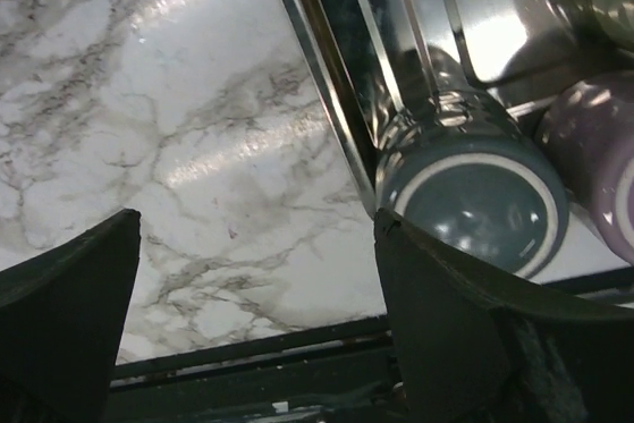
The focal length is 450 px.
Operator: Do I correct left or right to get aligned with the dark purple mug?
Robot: Looks like right.
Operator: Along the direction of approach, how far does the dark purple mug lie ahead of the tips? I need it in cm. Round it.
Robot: Around 6 cm to go.
